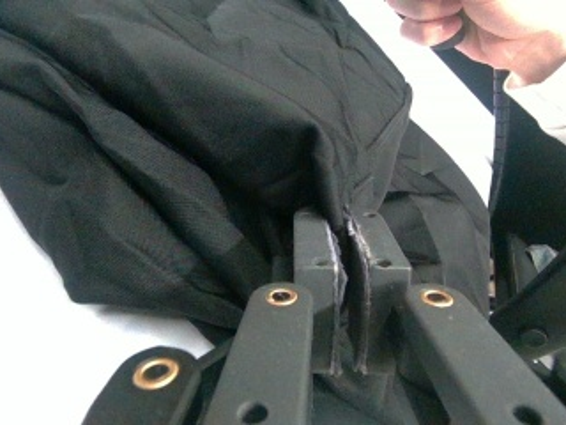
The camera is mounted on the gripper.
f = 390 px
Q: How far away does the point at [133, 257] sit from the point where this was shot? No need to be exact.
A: approximately 87 mm
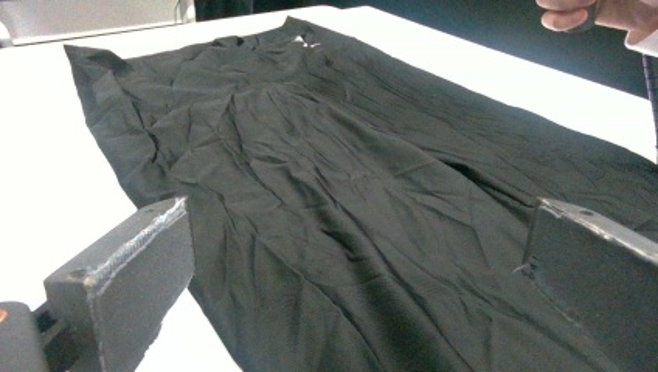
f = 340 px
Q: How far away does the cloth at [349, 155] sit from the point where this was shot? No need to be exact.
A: approximately 263 mm
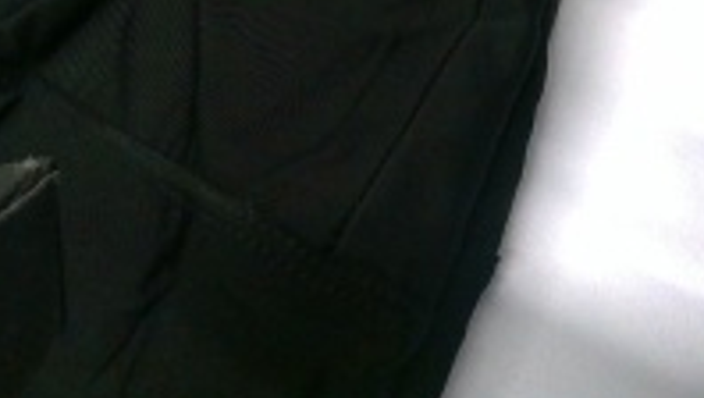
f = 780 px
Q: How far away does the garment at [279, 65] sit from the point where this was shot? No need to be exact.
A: approximately 141 mm
